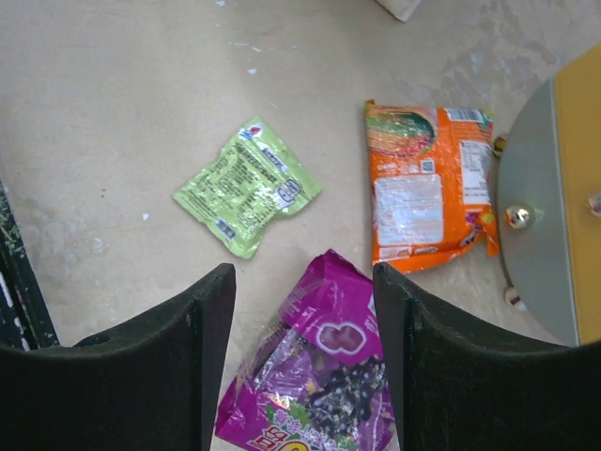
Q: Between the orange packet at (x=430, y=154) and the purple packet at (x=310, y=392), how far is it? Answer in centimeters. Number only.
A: 23
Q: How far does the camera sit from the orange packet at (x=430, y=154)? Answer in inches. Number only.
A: 13
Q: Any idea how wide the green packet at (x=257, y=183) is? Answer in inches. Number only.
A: 3
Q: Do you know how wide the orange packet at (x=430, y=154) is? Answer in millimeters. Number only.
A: 103
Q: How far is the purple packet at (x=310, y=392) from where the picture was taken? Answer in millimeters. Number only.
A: 271
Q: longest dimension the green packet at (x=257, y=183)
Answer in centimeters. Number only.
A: 10
